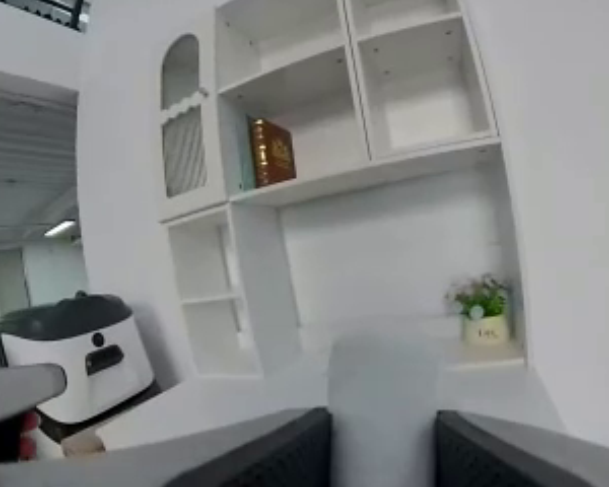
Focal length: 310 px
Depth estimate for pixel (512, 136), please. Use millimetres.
692
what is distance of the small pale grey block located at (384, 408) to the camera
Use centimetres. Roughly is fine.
10
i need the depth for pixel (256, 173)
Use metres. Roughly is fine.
0.89
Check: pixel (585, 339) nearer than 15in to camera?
nope
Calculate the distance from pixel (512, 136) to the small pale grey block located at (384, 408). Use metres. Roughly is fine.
0.87
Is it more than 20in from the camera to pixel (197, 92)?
yep
